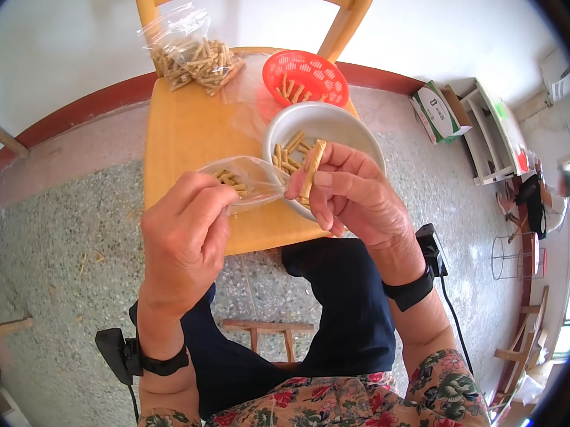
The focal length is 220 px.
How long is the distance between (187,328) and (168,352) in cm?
14.8

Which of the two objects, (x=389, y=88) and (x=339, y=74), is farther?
(x=389, y=88)

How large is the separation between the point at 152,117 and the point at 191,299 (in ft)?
1.10

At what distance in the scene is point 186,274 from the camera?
0.415ft

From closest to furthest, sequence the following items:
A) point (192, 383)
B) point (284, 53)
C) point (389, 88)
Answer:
point (192, 383) < point (284, 53) < point (389, 88)

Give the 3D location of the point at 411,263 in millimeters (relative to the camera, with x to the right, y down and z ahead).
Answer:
(128, 50, 191)

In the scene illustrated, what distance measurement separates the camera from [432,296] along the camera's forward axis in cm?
20.3

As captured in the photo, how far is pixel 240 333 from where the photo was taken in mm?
657

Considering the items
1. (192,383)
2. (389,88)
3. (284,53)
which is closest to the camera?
(192,383)

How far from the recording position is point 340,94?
1.203 feet

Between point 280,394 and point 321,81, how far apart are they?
547mm

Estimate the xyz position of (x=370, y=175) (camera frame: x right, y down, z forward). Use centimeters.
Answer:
(7.5, -3.3, 18.2)

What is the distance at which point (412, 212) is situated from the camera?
0.91 m

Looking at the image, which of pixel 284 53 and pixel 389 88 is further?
pixel 389 88

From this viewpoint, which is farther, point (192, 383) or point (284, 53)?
point (284, 53)

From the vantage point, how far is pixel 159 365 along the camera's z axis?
6.26 inches

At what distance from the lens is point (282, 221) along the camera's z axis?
32.4 cm

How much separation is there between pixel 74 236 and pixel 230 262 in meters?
0.62

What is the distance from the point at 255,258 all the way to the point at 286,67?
568mm

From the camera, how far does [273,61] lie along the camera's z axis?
335 millimetres

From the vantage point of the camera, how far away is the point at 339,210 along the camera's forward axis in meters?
0.21

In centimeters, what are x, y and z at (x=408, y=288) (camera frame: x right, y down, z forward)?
(13.6, 8.1, 20.2)

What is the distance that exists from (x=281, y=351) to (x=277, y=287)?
0.25 m
